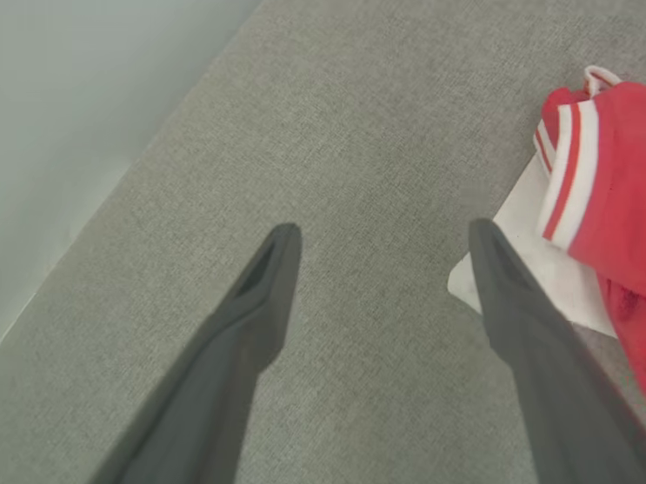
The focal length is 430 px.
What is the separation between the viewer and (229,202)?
0.849 feet

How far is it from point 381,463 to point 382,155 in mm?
153

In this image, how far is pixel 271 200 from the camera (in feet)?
0.81

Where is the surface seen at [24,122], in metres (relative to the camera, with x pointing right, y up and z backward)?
(-0.244, 0.100, -0.385)

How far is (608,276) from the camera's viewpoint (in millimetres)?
143

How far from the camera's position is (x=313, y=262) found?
0.23 metres

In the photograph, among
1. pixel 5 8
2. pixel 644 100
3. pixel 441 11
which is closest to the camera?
pixel 644 100

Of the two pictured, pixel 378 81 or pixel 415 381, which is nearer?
pixel 415 381

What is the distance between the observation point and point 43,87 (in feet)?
1.23

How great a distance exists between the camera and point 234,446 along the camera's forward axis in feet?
0.25

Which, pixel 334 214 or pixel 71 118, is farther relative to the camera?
pixel 71 118

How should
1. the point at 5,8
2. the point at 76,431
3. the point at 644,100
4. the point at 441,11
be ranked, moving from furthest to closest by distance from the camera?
the point at 5,8 > the point at 76,431 > the point at 441,11 > the point at 644,100

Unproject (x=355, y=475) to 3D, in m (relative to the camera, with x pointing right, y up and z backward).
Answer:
(0.016, -0.111, -0.212)

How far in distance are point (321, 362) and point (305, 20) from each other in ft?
0.67

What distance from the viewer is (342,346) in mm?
222

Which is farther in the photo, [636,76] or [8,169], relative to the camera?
[8,169]

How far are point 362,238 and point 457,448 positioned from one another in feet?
0.36

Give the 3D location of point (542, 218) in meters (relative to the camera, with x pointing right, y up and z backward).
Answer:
(0.082, 0.008, -0.148)

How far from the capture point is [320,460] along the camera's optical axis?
21.9 centimetres

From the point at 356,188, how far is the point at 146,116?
320mm

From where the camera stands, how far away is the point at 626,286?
139 millimetres

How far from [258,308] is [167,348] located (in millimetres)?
194

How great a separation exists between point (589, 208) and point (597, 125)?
1.38 inches
